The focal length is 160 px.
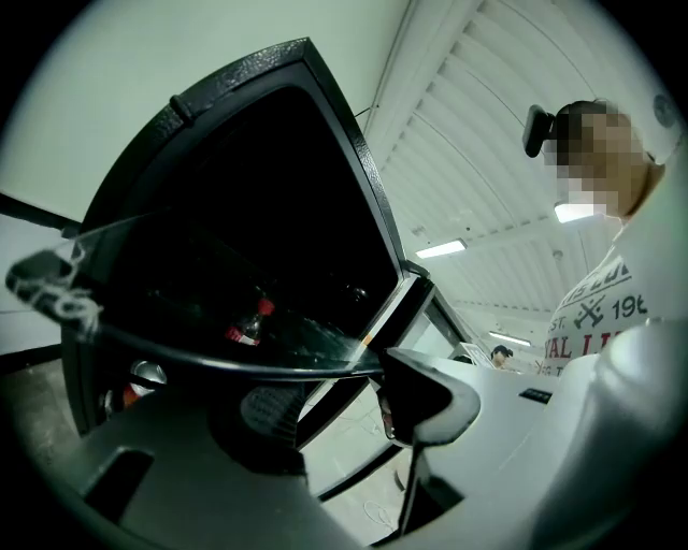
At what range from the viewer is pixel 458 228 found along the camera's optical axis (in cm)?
233.1

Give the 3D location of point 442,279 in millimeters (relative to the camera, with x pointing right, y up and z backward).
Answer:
(2479, -176, -3830)

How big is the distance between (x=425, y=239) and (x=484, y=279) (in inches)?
58.01

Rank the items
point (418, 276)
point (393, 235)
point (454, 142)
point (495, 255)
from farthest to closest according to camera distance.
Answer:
point (495, 255)
point (454, 142)
point (418, 276)
point (393, 235)

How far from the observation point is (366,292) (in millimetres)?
315

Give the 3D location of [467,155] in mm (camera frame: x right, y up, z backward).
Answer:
(1356, 1324, -1330)

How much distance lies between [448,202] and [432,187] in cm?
33.0

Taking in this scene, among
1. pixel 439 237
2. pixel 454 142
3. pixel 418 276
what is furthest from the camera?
pixel 439 237

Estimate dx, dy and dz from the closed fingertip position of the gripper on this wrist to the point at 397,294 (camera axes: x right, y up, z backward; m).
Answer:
(0.097, 0.008, -0.214)

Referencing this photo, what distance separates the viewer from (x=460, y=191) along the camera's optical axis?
178.8 centimetres

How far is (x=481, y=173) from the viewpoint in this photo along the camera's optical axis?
137.3 cm

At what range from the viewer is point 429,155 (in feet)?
5.545

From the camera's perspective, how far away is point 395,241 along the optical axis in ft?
0.793

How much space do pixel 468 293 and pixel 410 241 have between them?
6.427ft

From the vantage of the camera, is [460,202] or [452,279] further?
[452,279]

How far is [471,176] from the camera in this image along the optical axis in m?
1.499

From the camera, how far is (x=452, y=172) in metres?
1.663

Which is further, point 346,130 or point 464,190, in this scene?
point 464,190

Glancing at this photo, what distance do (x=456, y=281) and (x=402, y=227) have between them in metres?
1.843

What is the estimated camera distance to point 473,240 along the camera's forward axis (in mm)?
2244

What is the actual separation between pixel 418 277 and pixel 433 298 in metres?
0.049

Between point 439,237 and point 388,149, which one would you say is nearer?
point 388,149

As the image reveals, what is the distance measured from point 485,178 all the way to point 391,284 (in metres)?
2.174

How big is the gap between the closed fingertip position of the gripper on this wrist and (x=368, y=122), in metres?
2.297

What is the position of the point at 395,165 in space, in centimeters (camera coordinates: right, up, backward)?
(77.5, 169.6, -224.3)
